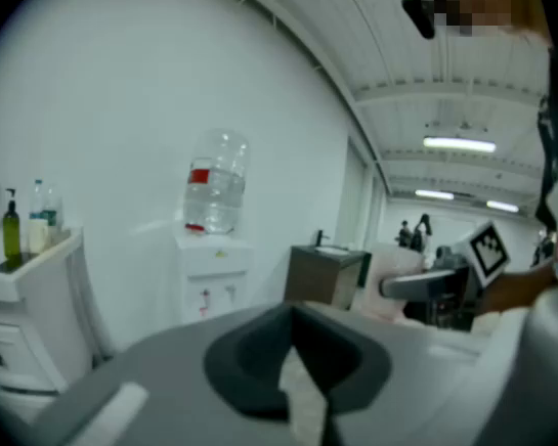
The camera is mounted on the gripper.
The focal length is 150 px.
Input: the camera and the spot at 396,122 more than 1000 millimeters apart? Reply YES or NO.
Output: YES
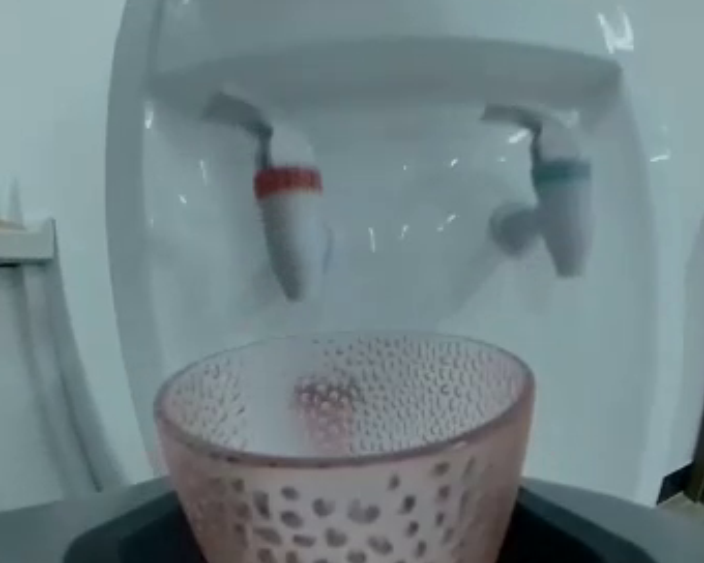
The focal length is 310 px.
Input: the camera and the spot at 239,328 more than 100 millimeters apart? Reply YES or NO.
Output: YES
